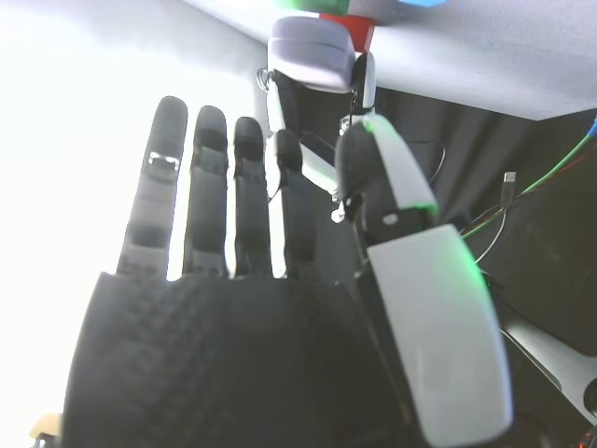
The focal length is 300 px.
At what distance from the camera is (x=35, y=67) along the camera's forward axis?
1.147ft

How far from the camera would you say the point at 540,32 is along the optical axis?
0.839ft

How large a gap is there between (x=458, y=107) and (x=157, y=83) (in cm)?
74.2

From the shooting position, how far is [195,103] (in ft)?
1.73

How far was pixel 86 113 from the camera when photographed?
41.0cm

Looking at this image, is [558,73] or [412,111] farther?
[412,111]

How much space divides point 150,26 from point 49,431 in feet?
1.75

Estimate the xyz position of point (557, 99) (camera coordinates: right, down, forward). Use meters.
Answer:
(0.454, -0.249, 0.494)

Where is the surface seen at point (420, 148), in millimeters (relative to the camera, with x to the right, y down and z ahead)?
(344, -263, 844)

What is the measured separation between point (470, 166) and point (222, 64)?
0.70m

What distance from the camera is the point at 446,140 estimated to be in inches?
32.29

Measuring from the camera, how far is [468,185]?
84.4cm

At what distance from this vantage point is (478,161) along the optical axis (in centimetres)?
81.8

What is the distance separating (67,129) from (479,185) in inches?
37.36

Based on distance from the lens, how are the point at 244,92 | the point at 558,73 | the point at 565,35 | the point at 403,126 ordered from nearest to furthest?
the point at 565,35, the point at 558,73, the point at 244,92, the point at 403,126

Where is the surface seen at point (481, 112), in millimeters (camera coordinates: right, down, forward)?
(491, -346, 779)

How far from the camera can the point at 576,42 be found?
0.25 m

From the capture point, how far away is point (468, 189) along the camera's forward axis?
2.780ft

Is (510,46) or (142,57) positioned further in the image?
(142,57)

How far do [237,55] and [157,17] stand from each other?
158 millimetres

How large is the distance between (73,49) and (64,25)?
0.03 metres

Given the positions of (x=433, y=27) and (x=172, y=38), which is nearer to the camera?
(x=433, y=27)

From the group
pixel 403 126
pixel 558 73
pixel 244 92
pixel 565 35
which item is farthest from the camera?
pixel 403 126
